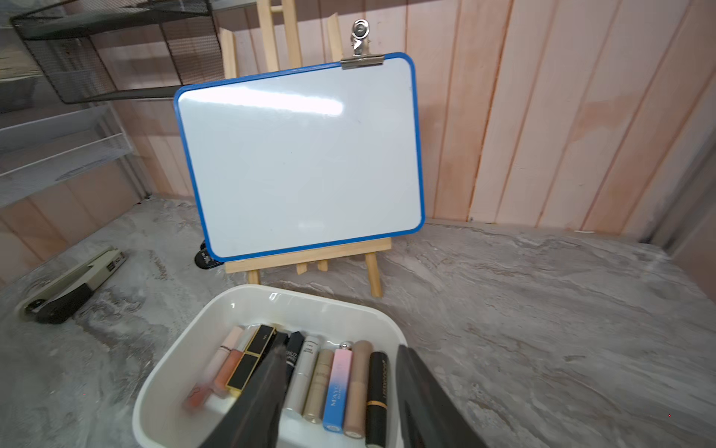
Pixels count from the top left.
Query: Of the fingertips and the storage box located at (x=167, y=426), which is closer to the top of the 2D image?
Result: the fingertips
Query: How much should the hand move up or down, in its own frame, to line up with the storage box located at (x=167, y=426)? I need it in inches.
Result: 6.9 inches down
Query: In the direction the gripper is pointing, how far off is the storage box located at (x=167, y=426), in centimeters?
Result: 6.4 centimeters
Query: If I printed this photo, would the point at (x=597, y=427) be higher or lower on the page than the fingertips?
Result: lower
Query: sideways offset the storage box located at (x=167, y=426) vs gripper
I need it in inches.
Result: 6.6 inches to the left
